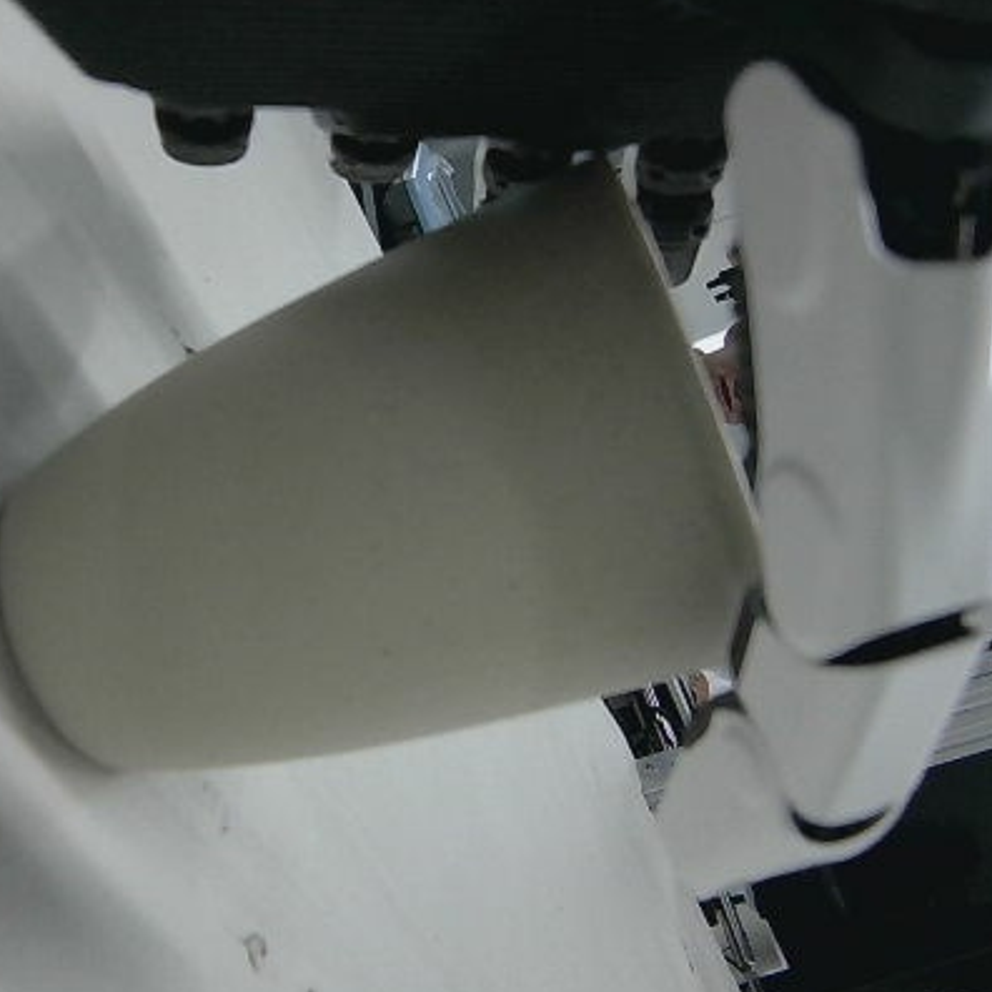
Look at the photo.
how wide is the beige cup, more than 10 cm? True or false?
False
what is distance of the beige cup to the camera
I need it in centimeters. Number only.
13.9
